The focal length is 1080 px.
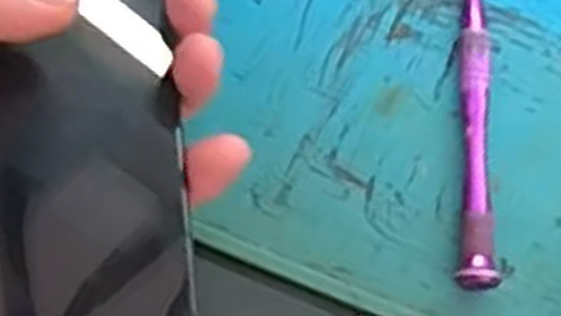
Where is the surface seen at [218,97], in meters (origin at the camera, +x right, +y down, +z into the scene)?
(-0.020, -0.020, 0.349)

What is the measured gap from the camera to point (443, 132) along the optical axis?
1.144 feet

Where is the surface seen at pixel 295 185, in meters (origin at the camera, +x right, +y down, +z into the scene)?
(0.005, 0.009, 0.342)

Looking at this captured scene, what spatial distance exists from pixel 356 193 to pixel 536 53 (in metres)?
0.08

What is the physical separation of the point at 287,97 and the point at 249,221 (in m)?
0.04

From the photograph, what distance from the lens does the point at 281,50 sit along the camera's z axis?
355 millimetres

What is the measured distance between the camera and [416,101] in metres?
0.35

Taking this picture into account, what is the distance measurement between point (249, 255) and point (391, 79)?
0.245 ft

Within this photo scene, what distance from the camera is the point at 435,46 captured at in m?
0.36

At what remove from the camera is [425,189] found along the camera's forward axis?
34.4cm

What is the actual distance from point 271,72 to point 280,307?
0.08m

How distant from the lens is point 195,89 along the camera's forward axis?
1.008 feet

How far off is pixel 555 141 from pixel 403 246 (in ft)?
0.20

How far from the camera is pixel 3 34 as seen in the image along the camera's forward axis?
0.27 meters

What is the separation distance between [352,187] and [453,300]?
1.84 inches

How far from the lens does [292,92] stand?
1.150ft

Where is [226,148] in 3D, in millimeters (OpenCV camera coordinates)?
(-15, -3, 292)

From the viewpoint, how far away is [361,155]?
346 millimetres
